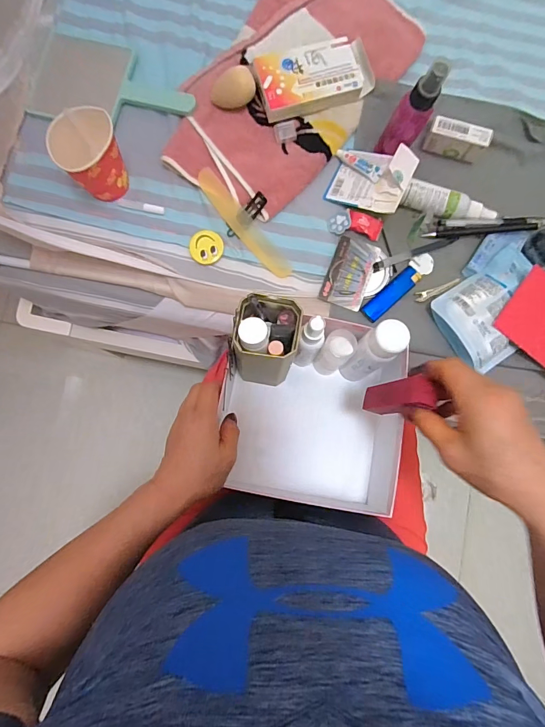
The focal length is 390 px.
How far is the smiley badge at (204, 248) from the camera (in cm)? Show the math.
Endpoints: (205, 229), (205, 266)
True size ≈ 4.6 cm
Apparent size = 266 - 229 = 37 px
Depth = focal length · true size / apparent size = 390 · 4.6 / 37 = 48.5 cm
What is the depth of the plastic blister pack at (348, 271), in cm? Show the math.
Endpoints: (361, 236), (337, 305)
True size ≈ 9.1 cm
Apparent size = √((361 - 337)² + (305 - 236)²) = 73 px
Depth = focal length · true size / apparent size = 390 · 9.1 / 73 = 48.6 cm
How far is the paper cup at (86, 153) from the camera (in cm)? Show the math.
Endpoints: (77, 106), (106, 202)
True size ≈ 11.4 cm
Apparent size = √((106 - 77)² + (202 - 106)²) = 100 px
Depth = focal length · true size / apparent size = 390 · 11.4 / 100 = 44.5 cm
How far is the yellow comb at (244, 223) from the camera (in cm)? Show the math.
Endpoints: (199, 172), (285, 277)
True size ≈ 17.1 cm
Apparent size = √((285 - 199)² + (277 - 172)²) = 136 px
Depth = focal length · true size / apparent size = 390 · 17.1 / 136 = 49.0 cm
